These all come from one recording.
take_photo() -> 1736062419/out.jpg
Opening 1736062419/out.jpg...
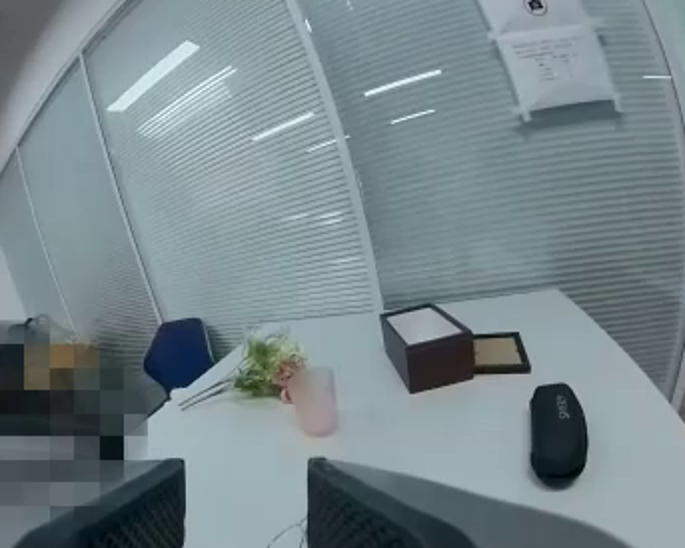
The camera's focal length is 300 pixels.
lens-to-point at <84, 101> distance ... 112 cm
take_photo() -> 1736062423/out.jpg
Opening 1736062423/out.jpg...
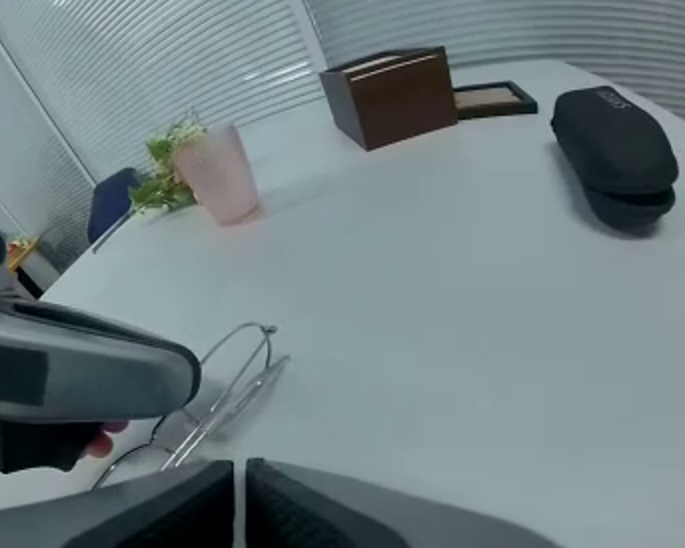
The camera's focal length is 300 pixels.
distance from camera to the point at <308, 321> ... 19 cm
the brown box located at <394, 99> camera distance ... 35 cm
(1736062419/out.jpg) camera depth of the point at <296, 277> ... 109 cm
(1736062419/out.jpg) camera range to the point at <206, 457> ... 43 cm
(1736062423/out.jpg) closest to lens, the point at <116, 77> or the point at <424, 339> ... the point at <424, 339>
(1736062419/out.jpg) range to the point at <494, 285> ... 96 cm
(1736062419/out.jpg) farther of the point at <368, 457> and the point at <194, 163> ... the point at <194, 163>
